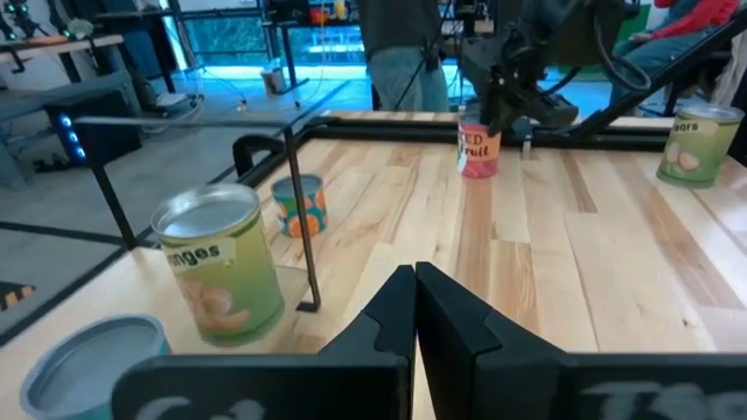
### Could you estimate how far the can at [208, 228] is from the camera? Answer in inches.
Roughly 8.9 inches

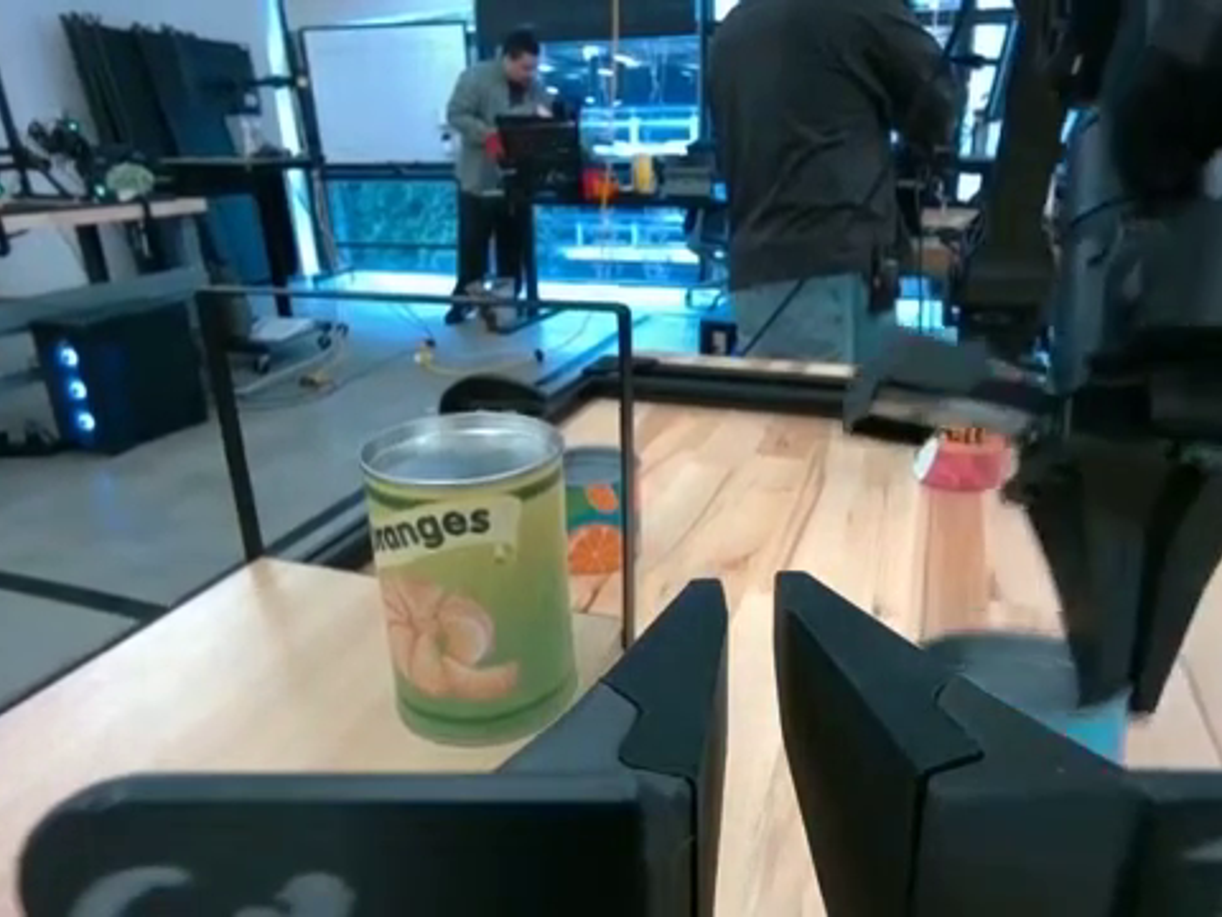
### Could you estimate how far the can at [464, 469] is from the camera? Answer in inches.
Roughly 10.6 inches

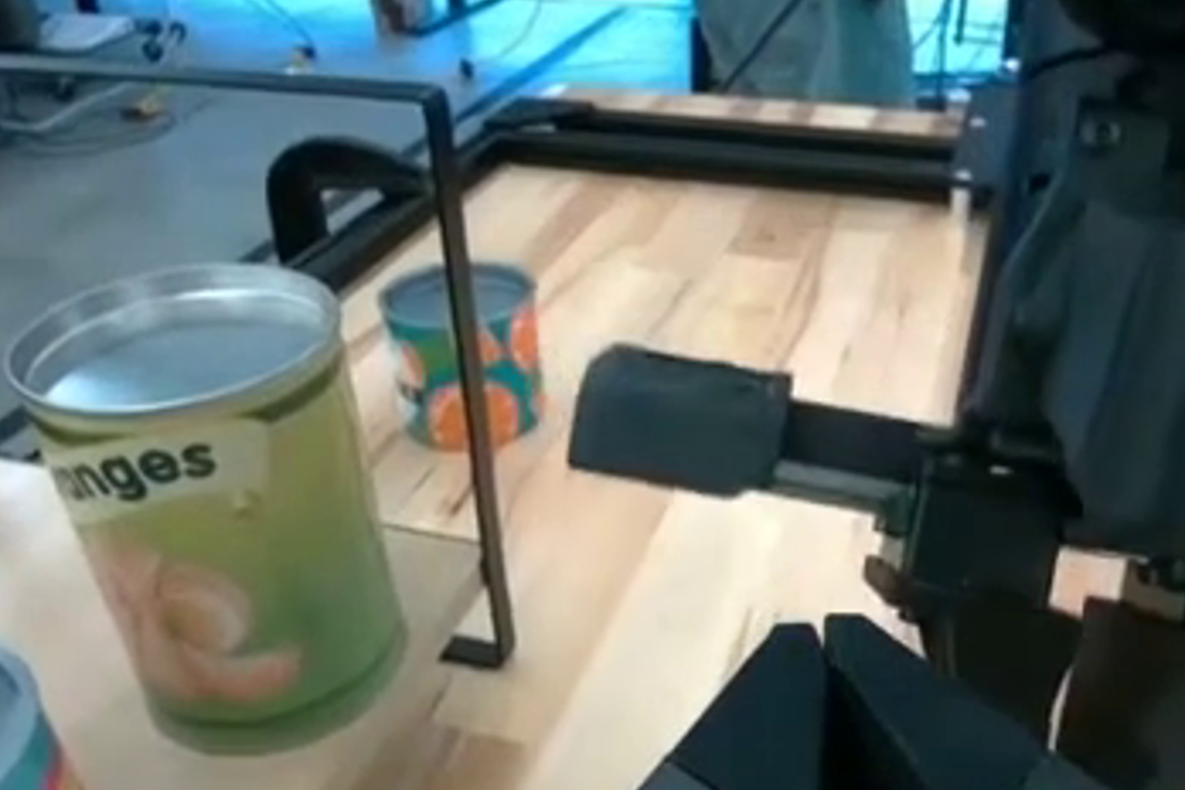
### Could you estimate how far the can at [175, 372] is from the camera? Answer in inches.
Roughly 8.8 inches

